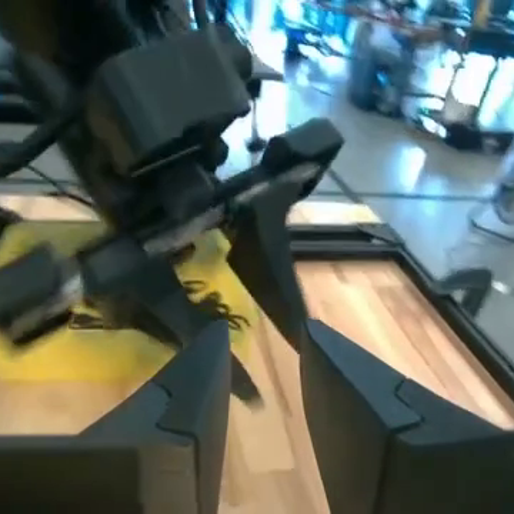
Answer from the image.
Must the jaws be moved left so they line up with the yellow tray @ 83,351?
yes
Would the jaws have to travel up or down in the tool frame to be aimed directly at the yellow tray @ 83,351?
down
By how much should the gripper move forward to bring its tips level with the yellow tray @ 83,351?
256 mm
